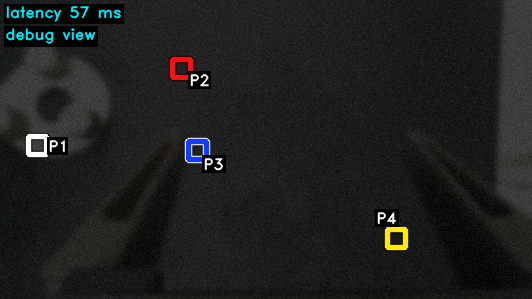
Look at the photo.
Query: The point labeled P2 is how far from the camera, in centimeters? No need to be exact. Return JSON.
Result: {"estimate_cm": 37}
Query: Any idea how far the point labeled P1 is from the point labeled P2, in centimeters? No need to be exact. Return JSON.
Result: {"estimate_cm": 21}
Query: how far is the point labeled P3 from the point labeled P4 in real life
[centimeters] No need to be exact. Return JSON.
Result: {"estimate_cm": 29}
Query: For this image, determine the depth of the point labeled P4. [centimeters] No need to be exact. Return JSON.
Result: {"estimate_cm": 36}
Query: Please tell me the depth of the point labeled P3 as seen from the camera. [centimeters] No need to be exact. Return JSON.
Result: {"estimate_cm": 36}
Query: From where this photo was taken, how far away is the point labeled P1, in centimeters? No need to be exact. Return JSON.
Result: {"estimate_cm": 35}
